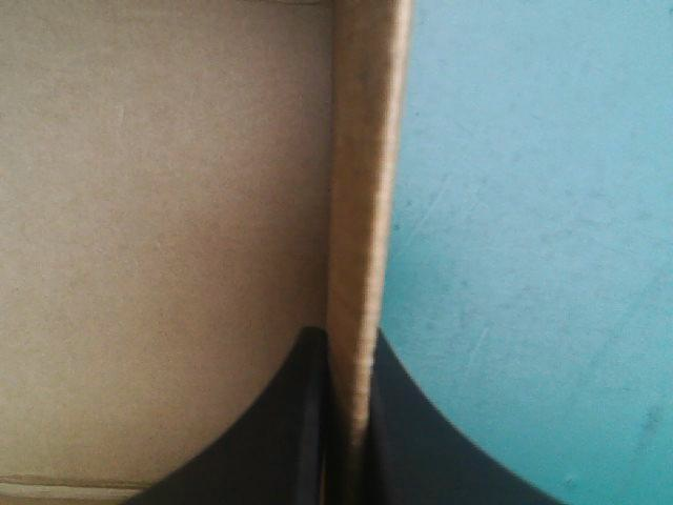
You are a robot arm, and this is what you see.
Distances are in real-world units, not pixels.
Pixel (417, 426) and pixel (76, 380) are 14 centimeters apart.
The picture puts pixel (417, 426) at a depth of 8 centimeters.
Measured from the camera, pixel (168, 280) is 17 centimeters away.
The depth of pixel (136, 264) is 17 centimeters.
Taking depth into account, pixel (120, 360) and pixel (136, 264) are 3 centimeters apart.
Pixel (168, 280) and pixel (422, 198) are 9 centimeters apart.
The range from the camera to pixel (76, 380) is 17 centimeters.
